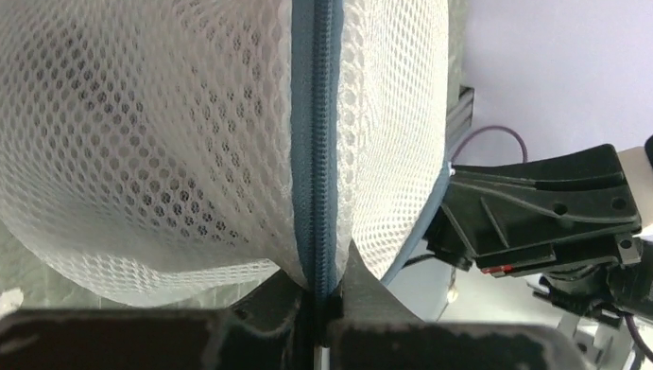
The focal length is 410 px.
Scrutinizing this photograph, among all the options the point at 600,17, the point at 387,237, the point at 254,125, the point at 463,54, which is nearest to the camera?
the point at 254,125

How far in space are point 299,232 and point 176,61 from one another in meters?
0.053

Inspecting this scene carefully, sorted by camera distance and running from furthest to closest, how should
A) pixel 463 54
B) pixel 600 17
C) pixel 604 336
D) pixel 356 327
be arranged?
1. pixel 604 336
2. pixel 463 54
3. pixel 600 17
4. pixel 356 327

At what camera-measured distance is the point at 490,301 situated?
102.9 centimetres

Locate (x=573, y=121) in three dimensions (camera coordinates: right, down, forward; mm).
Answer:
(380, -98, 606)

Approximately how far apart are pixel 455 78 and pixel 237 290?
0.466 meters

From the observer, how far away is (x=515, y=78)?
2.067ft

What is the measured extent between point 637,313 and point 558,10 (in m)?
0.440

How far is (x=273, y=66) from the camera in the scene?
0.275ft

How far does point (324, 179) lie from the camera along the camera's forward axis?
85mm

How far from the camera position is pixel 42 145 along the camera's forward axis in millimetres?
128

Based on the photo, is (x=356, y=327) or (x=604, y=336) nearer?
(x=356, y=327)

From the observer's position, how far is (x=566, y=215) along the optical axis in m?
0.231

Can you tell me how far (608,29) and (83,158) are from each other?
2.067 feet

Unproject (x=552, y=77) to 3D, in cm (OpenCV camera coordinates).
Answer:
(34.1, -16.2, 59.5)

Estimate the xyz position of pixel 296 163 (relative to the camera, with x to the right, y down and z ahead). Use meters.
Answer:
(-0.006, -0.005, 0.086)

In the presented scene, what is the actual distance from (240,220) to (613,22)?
615mm

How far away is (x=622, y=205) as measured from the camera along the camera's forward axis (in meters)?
0.229

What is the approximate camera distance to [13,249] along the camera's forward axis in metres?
0.202

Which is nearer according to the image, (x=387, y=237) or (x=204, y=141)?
(x=204, y=141)

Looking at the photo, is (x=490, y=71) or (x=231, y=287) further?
(x=490, y=71)

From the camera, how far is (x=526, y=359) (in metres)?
0.031

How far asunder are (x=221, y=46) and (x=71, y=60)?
59 mm
